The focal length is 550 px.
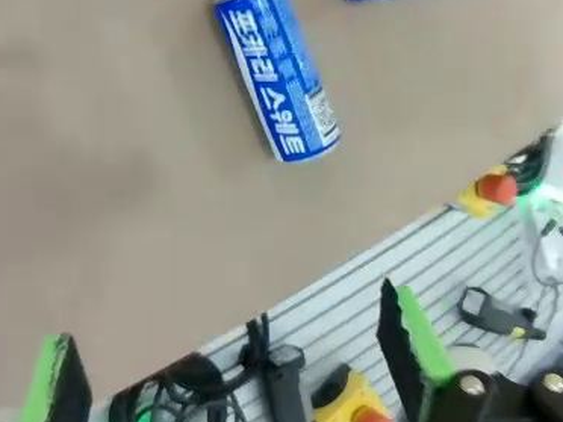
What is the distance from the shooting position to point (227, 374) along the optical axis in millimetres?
620

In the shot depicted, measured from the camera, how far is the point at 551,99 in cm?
59.9

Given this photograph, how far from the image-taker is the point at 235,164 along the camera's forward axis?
16.47 inches

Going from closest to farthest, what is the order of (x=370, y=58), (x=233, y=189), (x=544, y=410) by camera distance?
(x=544, y=410)
(x=233, y=189)
(x=370, y=58)

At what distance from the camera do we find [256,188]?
16.98 inches

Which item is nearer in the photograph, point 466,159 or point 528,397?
point 528,397

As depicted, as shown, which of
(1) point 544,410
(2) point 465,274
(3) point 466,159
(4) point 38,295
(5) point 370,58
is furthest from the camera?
(2) point 465,274

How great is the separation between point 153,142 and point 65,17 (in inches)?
4.31

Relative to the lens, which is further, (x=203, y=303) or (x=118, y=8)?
(x=203, y=303)

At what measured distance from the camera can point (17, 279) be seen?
356 mm

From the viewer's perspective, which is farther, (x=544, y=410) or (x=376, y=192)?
(x=376, y=192)

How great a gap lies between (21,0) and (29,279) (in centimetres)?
19.6

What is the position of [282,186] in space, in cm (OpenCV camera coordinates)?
(0.1, -1.9, 44.2)

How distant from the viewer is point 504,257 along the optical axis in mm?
829

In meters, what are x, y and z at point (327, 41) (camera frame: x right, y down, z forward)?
(0.040, -0.138, 0.436)

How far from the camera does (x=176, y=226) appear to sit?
406 mm

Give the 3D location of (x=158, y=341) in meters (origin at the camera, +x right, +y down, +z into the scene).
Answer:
(-0.095, 0.104, 0.418)

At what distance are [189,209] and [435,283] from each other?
1.540 feet

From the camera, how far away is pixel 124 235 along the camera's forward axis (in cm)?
38.7

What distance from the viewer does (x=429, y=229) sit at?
0.73 meters

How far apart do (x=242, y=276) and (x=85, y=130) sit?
0.565 ft

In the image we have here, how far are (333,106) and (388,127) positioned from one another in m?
0.06

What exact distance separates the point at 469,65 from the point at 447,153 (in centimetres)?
9.2
